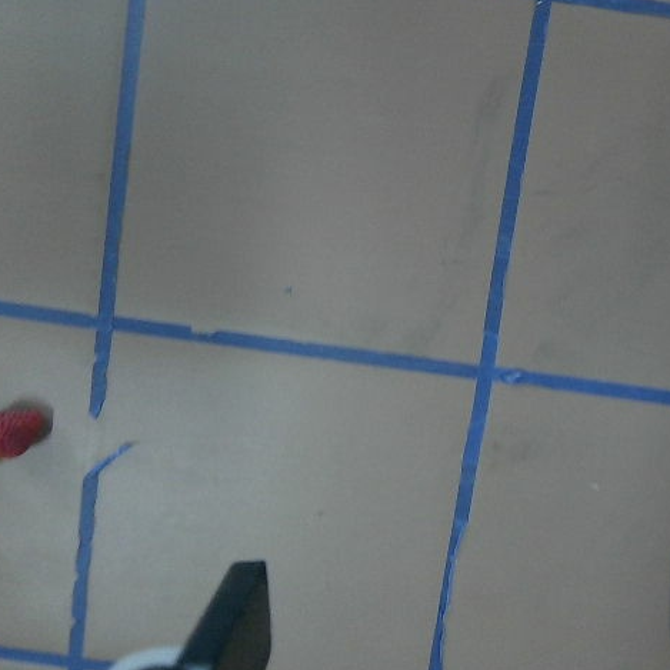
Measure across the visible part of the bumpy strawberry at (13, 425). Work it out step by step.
Real size ~ 2.7 cm
Opposite edges: (3, 410), (28, 447)
Apparent size = sqrt((28 - 3)**2 + (447 - 410)**2) = 45 px
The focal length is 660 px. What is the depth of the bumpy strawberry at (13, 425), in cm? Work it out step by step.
Distance from the camera = focal length * real size / apparent size = 660 * 2.7 / 45 = 39.6 cm
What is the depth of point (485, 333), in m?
0.425
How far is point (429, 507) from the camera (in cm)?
43.8
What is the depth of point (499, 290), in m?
0.422
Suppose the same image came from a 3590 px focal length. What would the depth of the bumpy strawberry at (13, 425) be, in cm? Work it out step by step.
Distance from the camera = focal length * real size / apparent size = 3590 * 2.7 / 45 = 215.4 cm
